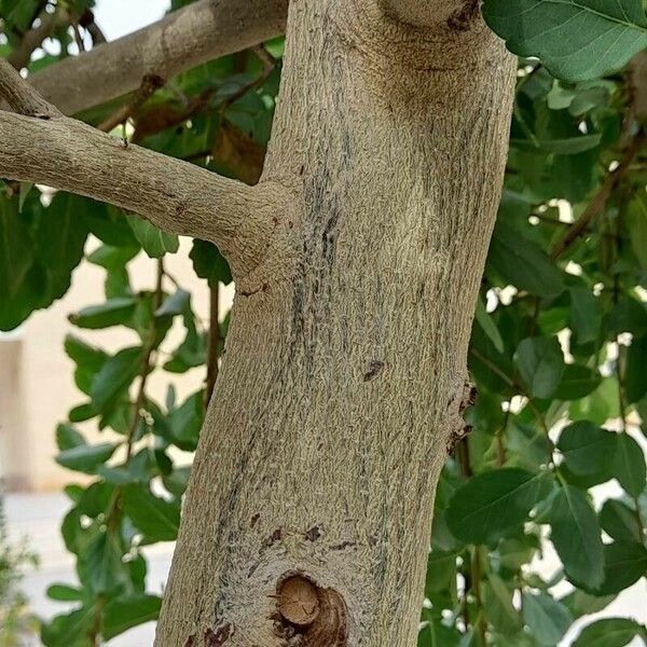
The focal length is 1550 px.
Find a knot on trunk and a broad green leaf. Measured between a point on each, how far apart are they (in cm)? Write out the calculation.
Knot on trunk: pixel (308, 614), depth ~ 81.9 cm
Broad green leaf: pixel (62, 241), depth ~ 123.4 cm
Offset in the image plane ~ 29.8 cm
Depth offset = 123.4 - 81.9 = 41.5 cm
Total distance = sqrt(offset in the image plane**2 + depth offset**2) = sqrt(29.8**2 + 41.5**2) = 51.1 cm
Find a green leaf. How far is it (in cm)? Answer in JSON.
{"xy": [493, 504], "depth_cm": 111.4}
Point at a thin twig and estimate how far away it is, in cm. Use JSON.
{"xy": [600, 197], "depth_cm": 125.4}
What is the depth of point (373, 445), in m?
0.831
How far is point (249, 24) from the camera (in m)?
1.060
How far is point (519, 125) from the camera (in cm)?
126.0
